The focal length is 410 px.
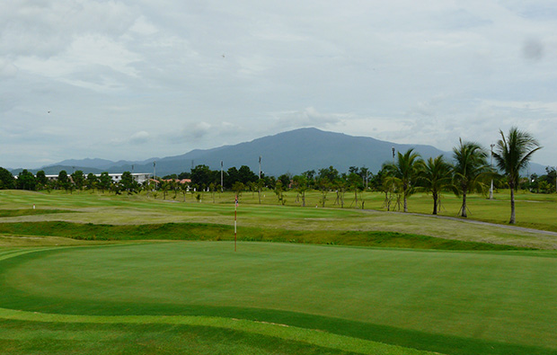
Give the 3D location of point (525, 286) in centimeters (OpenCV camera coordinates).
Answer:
(628, 277, 1033)

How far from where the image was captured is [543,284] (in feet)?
34.6

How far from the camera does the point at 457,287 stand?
33.7 ft

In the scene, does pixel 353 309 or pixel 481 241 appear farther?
pixel 481 241

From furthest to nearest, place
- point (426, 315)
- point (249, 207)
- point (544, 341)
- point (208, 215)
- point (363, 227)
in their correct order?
point (249, 207), point (208, 215), point (363, 227), point (426, 315), point (544, 341)

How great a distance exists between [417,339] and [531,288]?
5.29 metres

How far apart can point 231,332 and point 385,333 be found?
2.59 meters

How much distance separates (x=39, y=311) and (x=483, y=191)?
163ft

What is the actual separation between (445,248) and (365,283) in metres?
18.1

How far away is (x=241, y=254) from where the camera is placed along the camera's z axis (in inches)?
687

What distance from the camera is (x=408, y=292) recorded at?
965cm

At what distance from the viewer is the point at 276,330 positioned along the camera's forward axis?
22.6 ft

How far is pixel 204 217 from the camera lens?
140ft

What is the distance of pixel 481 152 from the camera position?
48.0m

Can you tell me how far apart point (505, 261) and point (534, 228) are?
1005 inches

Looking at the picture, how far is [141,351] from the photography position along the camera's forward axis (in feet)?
20.4

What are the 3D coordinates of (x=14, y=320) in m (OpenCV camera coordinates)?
(-5.14, 2.78, 7.91)

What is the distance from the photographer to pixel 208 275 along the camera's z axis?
12094 mm

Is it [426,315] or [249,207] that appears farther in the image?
[249,207]

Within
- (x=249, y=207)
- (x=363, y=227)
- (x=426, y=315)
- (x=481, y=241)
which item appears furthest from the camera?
(x=249, y=207)

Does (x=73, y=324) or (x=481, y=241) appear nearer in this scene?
(x=73, y=324)

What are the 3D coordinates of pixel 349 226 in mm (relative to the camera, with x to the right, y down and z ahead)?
(6274, 4261, 35625)

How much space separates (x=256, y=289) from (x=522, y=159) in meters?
38.9
